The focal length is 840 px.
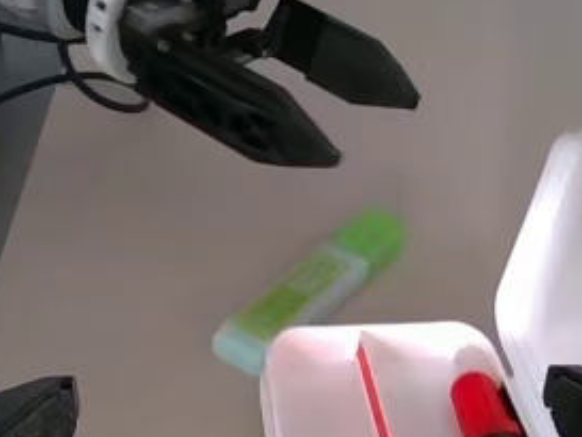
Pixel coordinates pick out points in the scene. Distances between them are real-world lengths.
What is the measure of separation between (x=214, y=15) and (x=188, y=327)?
4.80 inches

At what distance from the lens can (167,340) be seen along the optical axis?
335 mm

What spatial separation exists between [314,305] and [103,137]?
17.9 centimetres

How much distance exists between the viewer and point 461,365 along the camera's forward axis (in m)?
0.319

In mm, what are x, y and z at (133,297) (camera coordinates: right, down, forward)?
(-68, 34, 356)

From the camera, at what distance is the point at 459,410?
29.8 centimetres

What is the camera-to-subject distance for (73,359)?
1.063ft

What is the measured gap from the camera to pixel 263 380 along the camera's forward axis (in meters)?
0.305

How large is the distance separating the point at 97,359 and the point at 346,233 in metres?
0.125

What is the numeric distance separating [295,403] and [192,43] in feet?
0.458

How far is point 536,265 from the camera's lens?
301 millimetres

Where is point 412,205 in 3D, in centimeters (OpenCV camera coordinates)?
(5.9, -0.5, 41.4)

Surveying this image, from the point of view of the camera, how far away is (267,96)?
298 mm

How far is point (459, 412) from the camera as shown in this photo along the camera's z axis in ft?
0.979

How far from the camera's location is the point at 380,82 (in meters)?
0.353

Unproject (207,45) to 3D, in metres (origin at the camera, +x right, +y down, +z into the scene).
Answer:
(-0.032, -0.064, 0.327)
